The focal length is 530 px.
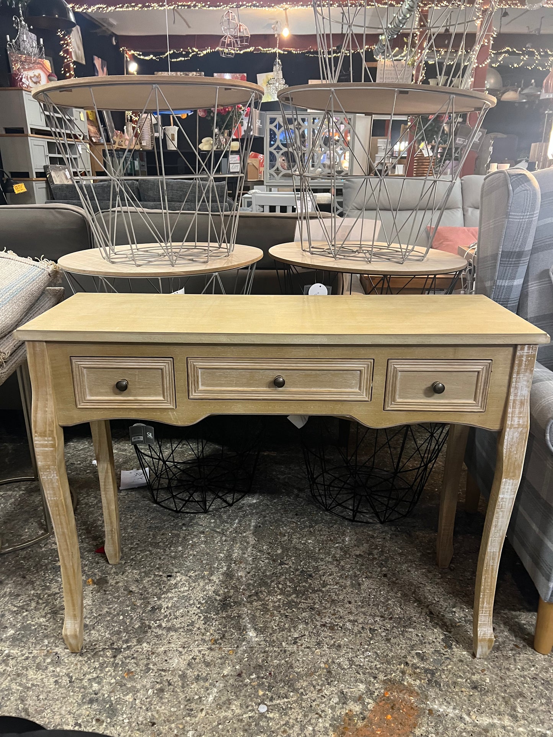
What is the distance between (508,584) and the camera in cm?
131

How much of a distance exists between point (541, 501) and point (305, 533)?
639mm

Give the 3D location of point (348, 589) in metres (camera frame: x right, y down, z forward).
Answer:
(0.17, 0.53, 1.29)

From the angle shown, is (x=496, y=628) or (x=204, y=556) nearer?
(x=496, y=628)

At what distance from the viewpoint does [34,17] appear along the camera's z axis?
5.21 meters

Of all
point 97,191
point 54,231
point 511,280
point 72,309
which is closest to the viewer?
point 72,309

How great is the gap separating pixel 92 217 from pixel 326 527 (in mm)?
1044

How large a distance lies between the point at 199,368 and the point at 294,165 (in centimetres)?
195

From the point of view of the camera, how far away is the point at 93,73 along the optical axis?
7410mm

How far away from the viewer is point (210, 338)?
0.94 m

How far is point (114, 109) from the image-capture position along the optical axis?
1.23 meters

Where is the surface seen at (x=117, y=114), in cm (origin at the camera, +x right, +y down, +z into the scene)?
(-254, -406, 854)

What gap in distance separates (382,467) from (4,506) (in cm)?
121

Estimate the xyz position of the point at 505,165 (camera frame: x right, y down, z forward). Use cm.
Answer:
(197, -175, 460)

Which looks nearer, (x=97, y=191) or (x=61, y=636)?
(x=61, y=636)

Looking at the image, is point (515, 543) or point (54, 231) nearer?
point (515, 543)

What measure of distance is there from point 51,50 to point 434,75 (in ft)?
15.0

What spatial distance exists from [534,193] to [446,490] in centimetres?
72

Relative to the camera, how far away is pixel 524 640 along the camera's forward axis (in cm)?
116

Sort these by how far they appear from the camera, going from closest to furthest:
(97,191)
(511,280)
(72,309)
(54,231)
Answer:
1. (72,309)
2. (511,280)
3. (54,231)
4. (97,191)

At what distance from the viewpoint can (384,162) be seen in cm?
117

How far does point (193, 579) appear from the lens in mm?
1322

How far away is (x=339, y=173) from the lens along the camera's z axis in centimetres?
201
